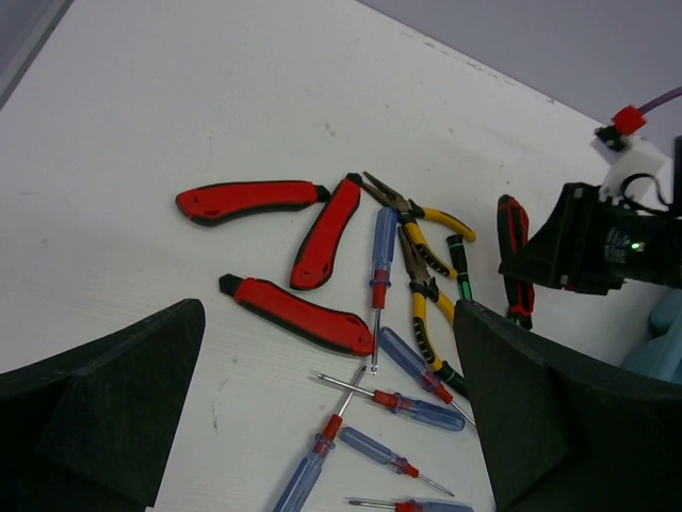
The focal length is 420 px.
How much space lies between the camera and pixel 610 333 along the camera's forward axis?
0.551 m

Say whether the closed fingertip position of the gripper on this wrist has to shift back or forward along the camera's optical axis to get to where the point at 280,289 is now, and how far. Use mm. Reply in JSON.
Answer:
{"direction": "forward", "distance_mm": 246}

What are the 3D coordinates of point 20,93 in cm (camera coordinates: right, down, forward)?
(-30.1, -15.7, 38.3)

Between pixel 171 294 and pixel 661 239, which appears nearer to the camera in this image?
pixel 661 239

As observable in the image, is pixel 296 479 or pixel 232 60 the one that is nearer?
pixel 296 479

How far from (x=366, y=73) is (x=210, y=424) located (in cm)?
45.6

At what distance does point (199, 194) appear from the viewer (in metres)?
0.392

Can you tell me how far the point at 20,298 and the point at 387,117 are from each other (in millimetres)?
433

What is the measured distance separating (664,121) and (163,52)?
0.777 m

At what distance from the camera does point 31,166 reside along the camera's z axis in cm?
36.6

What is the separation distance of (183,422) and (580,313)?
1.616 feet

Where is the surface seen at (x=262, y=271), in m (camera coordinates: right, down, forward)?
(-0.080, 0.010, 0.411)

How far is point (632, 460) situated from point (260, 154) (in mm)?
439

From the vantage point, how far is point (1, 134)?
366mm

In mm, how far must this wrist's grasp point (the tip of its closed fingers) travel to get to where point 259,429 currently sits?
260

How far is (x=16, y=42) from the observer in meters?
0.402

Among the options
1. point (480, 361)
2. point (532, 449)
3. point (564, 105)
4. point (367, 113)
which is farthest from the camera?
point (564, 105)

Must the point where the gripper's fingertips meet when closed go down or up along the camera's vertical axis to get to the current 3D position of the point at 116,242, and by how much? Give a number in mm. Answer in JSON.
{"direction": "up", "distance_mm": 33}

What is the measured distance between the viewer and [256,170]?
44.4cm

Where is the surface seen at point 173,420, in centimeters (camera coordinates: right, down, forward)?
(-5.1, 4.8, 12.4)

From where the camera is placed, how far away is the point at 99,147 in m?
0.392

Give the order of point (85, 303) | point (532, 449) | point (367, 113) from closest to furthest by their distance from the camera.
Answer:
point (532, 449), point (85, 303), point (367, 113)

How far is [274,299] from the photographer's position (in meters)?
0.388

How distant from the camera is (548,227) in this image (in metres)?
0.394

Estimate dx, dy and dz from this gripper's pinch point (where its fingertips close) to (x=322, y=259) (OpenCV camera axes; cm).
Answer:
(-1.6, -1.8, 26.6)

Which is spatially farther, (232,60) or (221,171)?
(232,60)

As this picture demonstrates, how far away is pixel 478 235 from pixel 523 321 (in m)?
0.125
